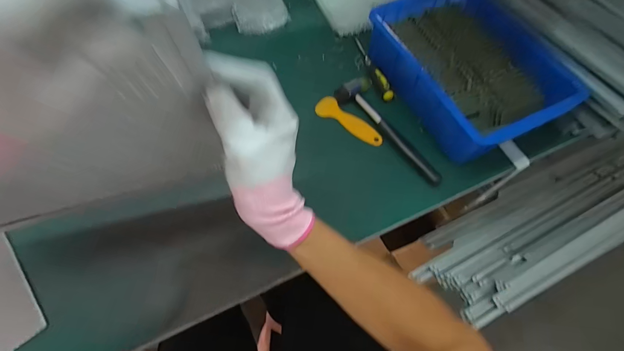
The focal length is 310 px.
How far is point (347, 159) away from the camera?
0.546 meters

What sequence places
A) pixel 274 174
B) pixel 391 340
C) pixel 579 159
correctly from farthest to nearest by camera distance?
pixel 579 159
pixel 391 340
pixel 274 174

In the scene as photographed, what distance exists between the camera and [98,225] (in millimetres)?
416

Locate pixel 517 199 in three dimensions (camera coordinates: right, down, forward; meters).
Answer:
(0.417, 0.048, 0.636)

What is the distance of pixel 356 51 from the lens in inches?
22.91

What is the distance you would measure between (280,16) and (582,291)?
3.859ft

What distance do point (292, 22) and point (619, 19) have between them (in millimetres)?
489

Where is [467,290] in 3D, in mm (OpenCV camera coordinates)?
(275, 203, 554)

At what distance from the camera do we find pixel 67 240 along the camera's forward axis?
1.298 feet

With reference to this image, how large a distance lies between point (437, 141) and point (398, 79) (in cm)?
12.4

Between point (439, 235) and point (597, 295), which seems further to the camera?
point (597, 295)

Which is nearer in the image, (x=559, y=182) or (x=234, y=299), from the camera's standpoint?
(x=234, y=299)

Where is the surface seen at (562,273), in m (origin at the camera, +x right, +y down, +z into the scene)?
(0.439, 0.172, 0.550)

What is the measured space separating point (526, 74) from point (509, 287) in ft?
1.155

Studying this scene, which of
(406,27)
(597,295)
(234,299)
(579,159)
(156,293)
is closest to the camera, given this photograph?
(234,299)

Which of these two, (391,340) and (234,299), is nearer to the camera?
(391,340)

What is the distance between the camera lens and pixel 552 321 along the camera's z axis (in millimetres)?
1065

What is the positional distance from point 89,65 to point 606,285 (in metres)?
1.277

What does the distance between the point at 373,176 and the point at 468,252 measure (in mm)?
243

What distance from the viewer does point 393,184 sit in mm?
516

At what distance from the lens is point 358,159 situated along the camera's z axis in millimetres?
541

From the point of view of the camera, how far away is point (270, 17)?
597mm

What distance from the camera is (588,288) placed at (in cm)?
95.8
